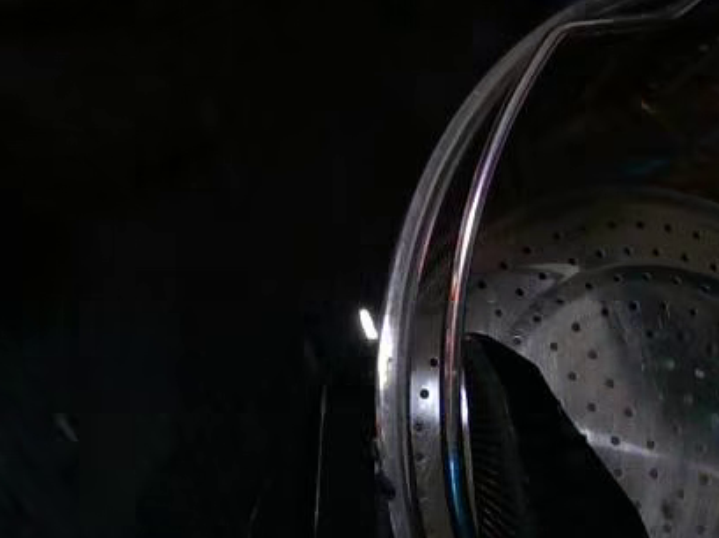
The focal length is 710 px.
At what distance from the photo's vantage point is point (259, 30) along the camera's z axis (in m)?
0.269

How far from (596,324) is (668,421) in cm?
3.0

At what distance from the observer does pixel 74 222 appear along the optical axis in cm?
19.8

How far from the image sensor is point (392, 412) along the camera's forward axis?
0.091 meters

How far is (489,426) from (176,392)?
0.121 m

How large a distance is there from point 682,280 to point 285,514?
0.504 ft

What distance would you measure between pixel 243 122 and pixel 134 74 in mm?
38

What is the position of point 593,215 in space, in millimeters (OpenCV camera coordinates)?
(61, -14, 187)

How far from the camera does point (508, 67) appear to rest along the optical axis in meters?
0.125

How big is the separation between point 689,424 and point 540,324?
0.153ft

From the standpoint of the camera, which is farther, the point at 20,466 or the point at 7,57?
the point at 7,57

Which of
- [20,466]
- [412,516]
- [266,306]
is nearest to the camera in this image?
[412,516]

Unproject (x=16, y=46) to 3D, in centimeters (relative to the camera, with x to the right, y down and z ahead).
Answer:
(-10.5, -6.9, 21.7)

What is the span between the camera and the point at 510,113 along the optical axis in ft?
0.385

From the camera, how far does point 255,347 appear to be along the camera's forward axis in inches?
8.08

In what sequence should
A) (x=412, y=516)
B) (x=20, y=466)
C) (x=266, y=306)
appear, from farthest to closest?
(x=266, y=306), (x=20, y=466), (x=412, y=516)

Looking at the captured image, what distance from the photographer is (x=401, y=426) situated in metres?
0.089

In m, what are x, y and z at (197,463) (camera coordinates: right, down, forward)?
(-0.041, 0.049, 0.181)

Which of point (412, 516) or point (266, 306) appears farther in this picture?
point (266, 306)

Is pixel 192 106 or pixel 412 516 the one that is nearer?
pixel 412 516

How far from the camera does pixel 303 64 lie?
27.1 centimetres

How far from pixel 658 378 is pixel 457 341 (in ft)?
0.355

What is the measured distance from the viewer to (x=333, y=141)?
0.847ft
